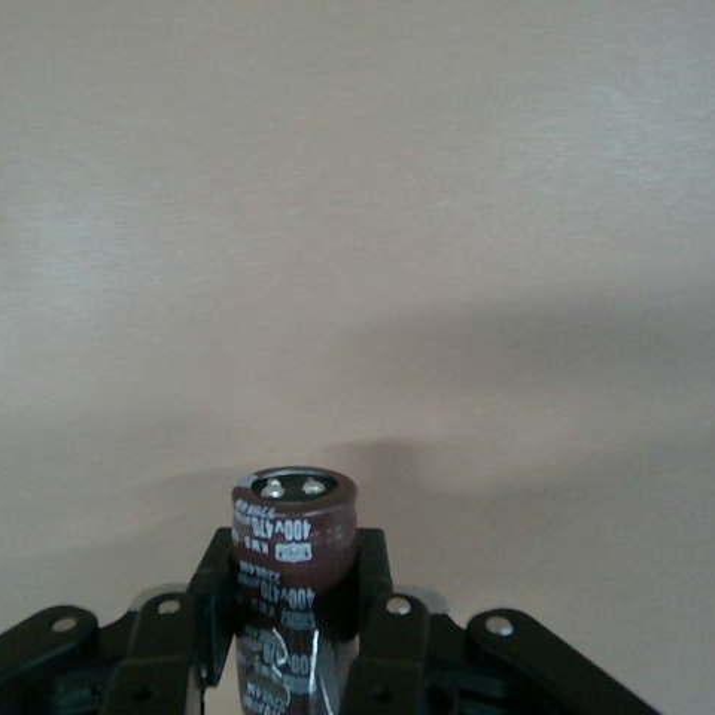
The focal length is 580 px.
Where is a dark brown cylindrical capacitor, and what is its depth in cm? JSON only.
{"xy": [294, 513], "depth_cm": 12.6}
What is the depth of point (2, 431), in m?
0.200
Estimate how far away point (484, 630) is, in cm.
10.8
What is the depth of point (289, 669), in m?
0.128
